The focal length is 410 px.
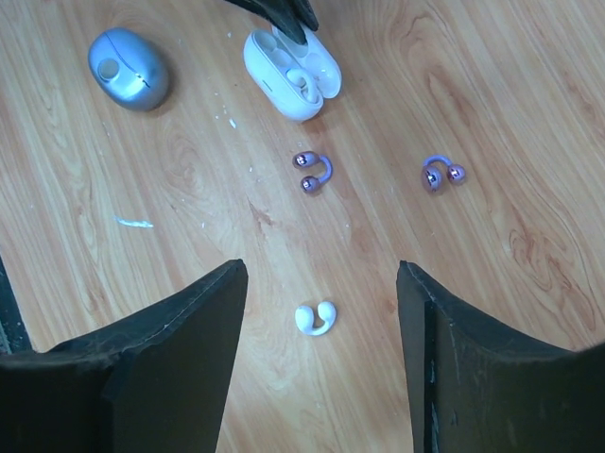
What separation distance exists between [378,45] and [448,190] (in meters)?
0.118

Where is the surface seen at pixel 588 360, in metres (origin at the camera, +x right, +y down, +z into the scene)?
(0.026, 0.012, 0.035)

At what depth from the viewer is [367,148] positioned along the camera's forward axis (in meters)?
0.289

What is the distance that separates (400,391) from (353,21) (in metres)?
0.269

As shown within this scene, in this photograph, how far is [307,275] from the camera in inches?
11.43

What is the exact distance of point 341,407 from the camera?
0.279 metres

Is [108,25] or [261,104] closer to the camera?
[261,104]

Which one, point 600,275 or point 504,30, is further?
point 504,30

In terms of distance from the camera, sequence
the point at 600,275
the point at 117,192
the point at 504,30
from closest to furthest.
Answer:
the point at 600,275, the point at 504,30, the point at 117,192

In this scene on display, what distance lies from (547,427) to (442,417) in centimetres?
3.6

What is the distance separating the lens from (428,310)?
91 millimetres

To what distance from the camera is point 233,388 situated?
29.4cm

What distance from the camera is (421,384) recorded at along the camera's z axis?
95mm

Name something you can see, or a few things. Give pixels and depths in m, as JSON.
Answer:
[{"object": "loose white earbud", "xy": [315, 318], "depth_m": 0.287}, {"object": "white case", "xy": [294, 62], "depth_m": 0.275}]

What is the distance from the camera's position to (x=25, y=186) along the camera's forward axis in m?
0.336

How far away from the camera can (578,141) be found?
0.263 meters

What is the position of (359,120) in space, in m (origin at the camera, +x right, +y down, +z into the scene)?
(0.042, -0.077, 0.292)

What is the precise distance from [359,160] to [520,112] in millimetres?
117
